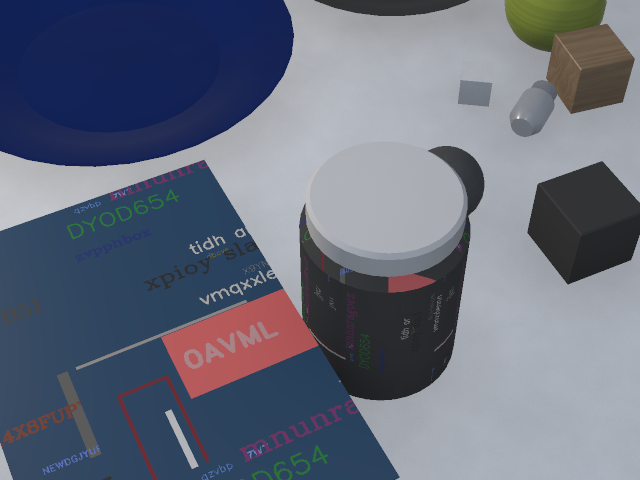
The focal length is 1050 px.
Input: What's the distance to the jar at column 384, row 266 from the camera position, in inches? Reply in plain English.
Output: 17.2 inches.
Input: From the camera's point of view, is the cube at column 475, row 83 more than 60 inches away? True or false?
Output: False.
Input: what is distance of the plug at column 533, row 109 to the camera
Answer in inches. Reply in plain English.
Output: 24.6 inches or so.
